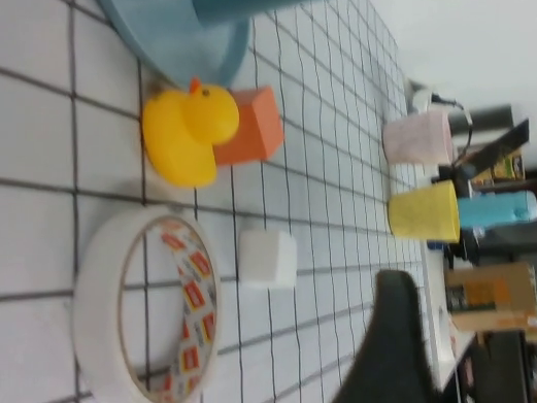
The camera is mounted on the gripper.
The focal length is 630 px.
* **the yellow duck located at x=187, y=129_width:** 1.7 inches
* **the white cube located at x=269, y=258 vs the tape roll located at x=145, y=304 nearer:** the tape roll
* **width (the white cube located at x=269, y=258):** 1.6 inches
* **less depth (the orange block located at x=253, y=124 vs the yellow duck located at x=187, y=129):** the yellow duck
